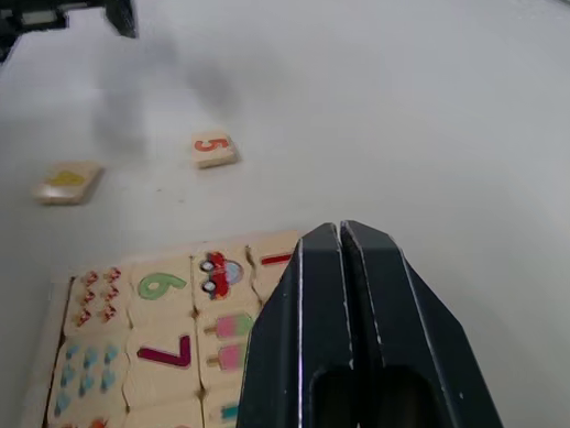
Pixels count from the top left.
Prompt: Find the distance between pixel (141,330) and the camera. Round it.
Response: 7 in or so.

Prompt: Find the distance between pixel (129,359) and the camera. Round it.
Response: 7 in or so.

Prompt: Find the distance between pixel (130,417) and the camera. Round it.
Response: 6 in or so.

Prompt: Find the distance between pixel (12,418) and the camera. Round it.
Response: 6 in or so.

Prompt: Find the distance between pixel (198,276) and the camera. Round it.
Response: 8 in or so.

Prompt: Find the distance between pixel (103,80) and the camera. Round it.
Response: 15 in or so.

